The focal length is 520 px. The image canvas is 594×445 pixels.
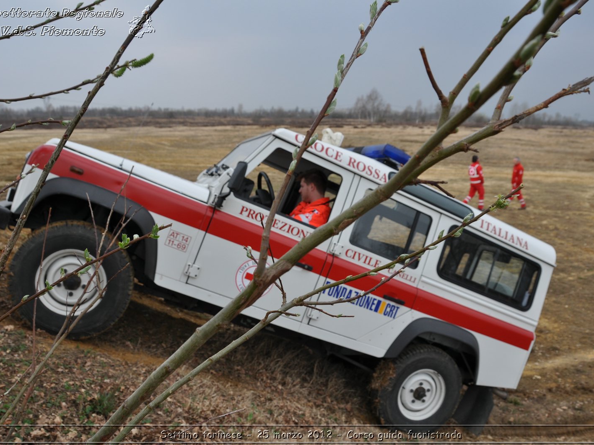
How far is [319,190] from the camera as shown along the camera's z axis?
494cm

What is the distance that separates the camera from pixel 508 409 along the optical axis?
21.0 ft

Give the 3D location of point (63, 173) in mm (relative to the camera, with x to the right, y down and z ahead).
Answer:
(-1902, -403, 4285)

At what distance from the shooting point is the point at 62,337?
1696mm

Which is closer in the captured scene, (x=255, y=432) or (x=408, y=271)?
(x=255, y=432)

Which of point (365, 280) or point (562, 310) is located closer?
point (365, 280)

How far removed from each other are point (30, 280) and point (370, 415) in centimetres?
341

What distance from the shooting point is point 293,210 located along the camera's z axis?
5.05m

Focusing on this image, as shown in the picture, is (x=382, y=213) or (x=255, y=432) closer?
(x=255, y=432)

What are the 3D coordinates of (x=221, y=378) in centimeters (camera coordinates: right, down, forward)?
(-70, 146, 488)

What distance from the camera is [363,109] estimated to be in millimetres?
34421

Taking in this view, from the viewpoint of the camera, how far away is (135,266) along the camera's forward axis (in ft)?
15.4

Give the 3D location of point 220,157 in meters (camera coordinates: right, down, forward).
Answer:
(-3.47, -2.95, 23.68)

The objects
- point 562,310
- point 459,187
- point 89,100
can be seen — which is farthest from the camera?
point 459,187

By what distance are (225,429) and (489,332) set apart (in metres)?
2.72

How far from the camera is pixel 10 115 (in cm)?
1401

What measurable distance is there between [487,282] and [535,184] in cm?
2138

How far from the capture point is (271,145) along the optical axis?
467 cm

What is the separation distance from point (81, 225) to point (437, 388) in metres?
3.67

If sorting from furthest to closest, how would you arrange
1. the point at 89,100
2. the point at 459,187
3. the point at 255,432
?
the point at 459,187, the point at 255,432, the point at 89,100

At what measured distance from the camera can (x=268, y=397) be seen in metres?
4.74

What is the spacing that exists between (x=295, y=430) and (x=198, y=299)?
54.3 inches

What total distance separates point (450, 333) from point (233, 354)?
2193 millimetres
